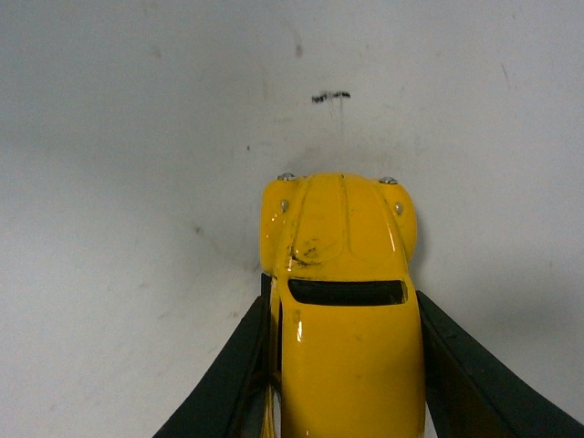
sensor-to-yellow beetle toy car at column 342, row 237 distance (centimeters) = 9.2
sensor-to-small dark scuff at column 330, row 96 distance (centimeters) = 13.1
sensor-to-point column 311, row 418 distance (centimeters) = 7.5
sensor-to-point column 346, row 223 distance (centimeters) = 9.3
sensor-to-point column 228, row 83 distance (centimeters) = 12.7
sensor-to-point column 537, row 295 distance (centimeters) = 12.8
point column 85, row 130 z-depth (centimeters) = 12.0
